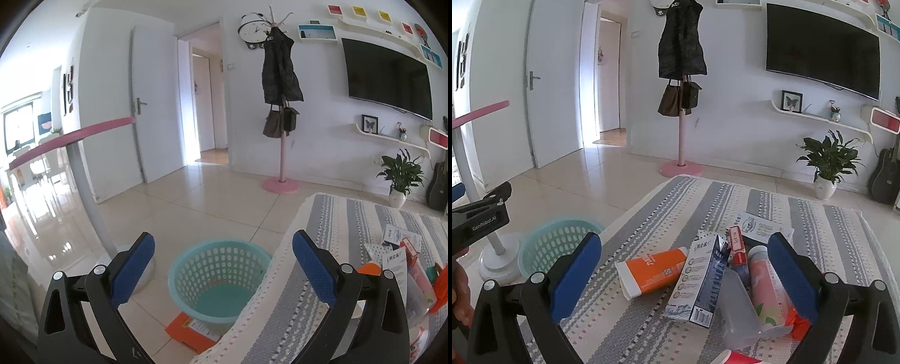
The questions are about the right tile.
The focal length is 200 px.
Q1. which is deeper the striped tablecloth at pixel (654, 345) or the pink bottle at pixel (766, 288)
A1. The pink bottle.

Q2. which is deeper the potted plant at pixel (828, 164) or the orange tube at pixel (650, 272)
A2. The potted plant.

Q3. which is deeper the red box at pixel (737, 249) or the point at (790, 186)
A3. The point at (790, 186).

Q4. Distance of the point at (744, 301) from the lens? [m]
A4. 0.217 m.

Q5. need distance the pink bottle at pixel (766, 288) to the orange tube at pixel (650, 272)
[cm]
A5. 16.7 cm.

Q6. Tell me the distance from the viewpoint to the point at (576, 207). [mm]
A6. 1215 mm.

